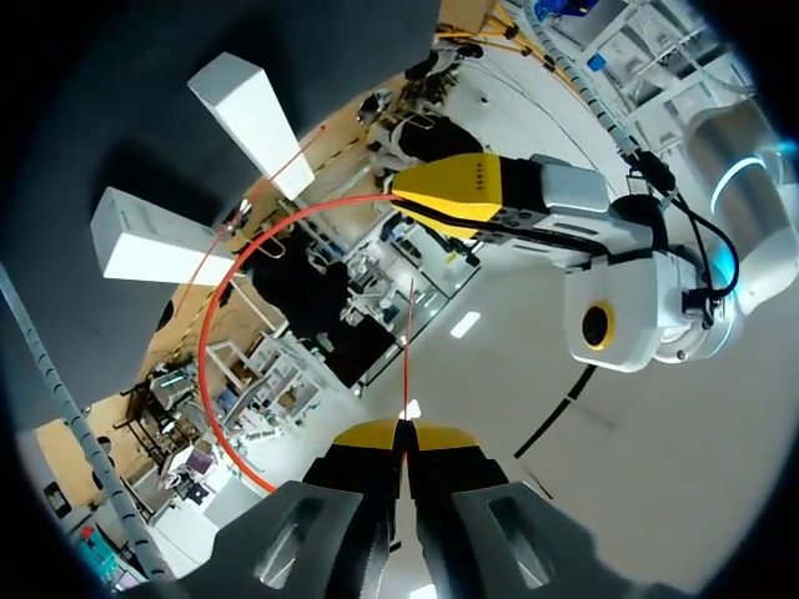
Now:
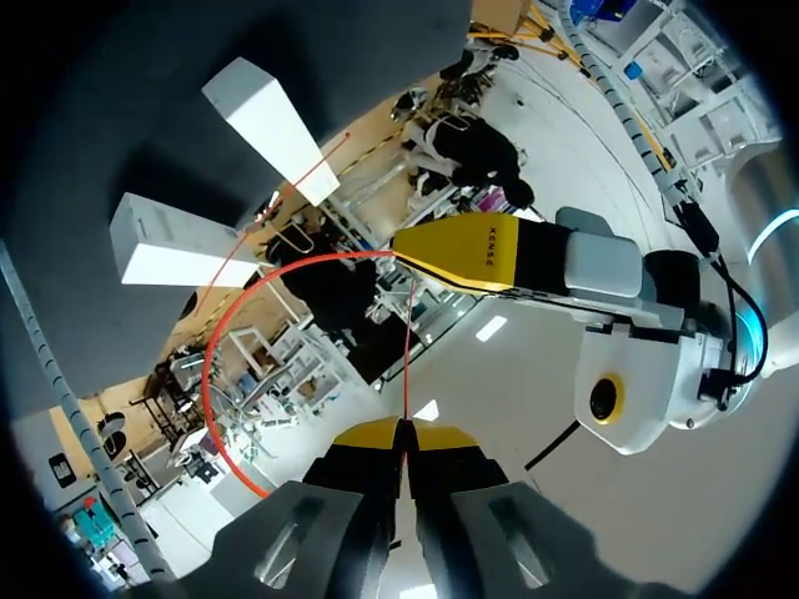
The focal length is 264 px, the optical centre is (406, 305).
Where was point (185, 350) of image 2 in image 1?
[163, 367]
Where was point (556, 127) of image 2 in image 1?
[520, 122]
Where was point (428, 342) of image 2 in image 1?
[403, 343]
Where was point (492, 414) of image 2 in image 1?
[475, 408]
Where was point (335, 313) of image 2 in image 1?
[310, 316]
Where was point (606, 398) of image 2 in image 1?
[597, 323]
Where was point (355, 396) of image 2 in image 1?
[335, 403]
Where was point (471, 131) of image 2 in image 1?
[436, 129]
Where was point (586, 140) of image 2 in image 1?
[550, 132]
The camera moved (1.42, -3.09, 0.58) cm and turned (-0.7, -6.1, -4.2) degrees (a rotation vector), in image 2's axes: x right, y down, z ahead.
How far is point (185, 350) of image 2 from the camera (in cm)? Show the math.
Match in image 1: (163, 367)
Lens distortion: too large to triangulate
Depth by eye ≈ 186.4 cm
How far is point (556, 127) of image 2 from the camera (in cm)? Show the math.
Match in image 1: (520, 122)
Lens distortion: too large to triangulate
Depth by eye ≈ 182.1 cm
